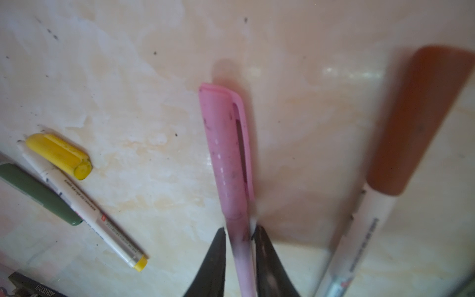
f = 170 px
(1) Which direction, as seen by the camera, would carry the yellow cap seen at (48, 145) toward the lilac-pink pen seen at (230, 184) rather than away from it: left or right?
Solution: Right
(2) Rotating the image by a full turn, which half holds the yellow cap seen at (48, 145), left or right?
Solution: Left
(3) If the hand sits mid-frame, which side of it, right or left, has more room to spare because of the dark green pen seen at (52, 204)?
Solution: Right
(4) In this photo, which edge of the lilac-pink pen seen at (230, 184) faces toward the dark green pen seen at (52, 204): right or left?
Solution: Left
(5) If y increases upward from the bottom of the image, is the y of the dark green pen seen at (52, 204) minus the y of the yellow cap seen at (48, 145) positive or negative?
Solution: Negative
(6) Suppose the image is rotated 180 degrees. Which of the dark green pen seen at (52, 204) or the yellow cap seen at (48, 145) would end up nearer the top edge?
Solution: The dark green pen
